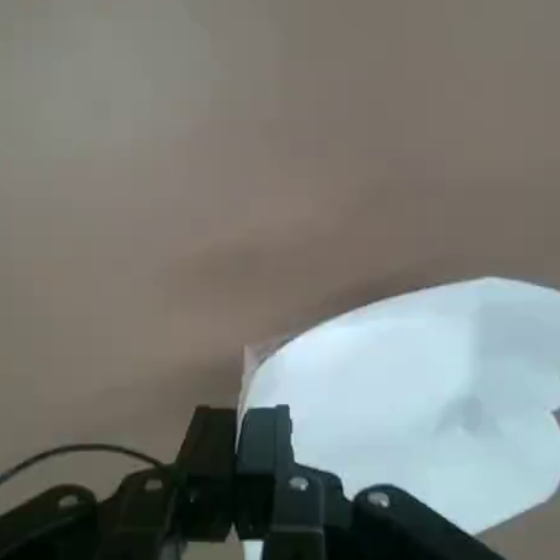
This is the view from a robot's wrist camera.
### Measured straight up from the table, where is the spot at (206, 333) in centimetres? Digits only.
0.0

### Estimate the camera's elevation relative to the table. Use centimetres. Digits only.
27.3

